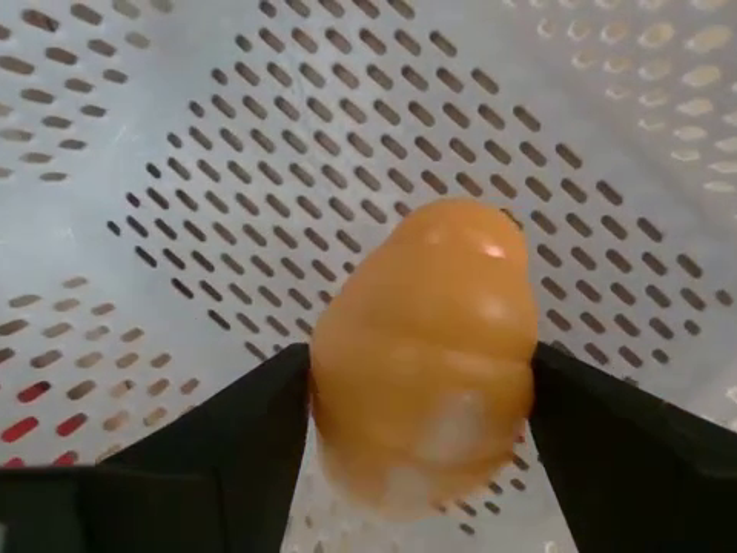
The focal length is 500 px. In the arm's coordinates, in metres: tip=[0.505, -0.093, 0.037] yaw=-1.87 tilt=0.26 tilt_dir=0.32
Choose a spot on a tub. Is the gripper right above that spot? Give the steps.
Tub: at (183, 152)
Spot straight below the gripper: (423, 361)
Gap right in the picture ≈ -0.070 m
Gap up in the picture ≈ 0.047 m
Picture right, in the arm's axes = (cos(yaw), sin(yaw)) = (cos(-1.87), sin(-1.87)) = (-0.295, -0.956)
Picture up, in the arm's axes = (-sin(yaw), cos(yaw)) = (0.956, -0.295)
Move = gap right × picture right + gap up × picture up = -0.070 × (-0.295, -0.956) + 0.047 × (0.956, -0.295) = (0.066, 0.053) m
Goal = tip + move = (0.505, -0.093) + (0.066, 0.053) = (0.571, -0.040) m
Distance to move = √(0.066² + 0.053²) = 0.085 m
Lined up (within 0.02 m)? 0.085 ≥ 0.02, so no
